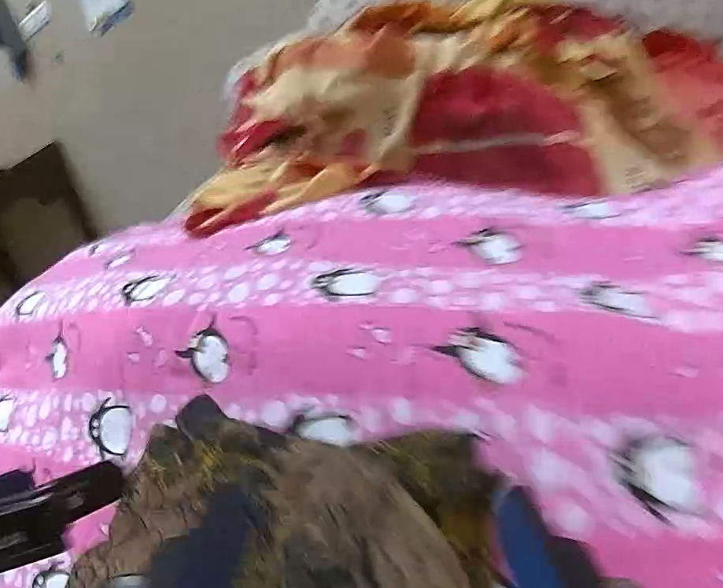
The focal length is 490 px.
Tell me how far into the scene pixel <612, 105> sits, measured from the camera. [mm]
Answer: 617
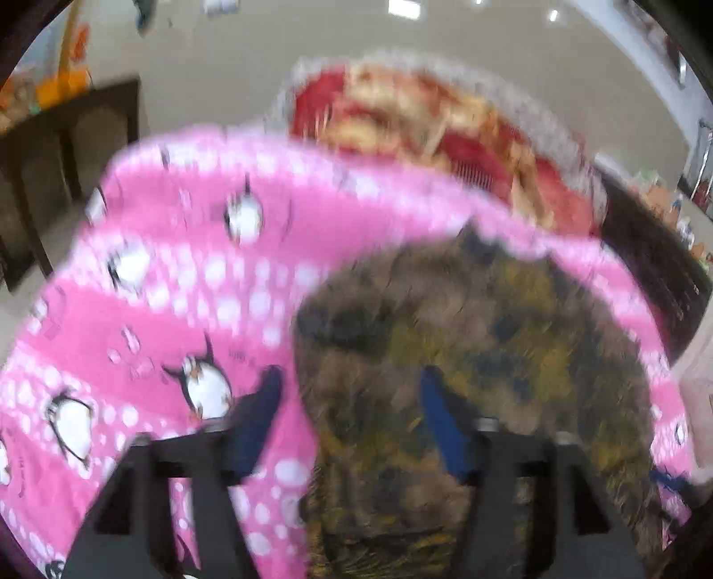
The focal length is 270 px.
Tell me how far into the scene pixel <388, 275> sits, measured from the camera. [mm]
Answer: 197
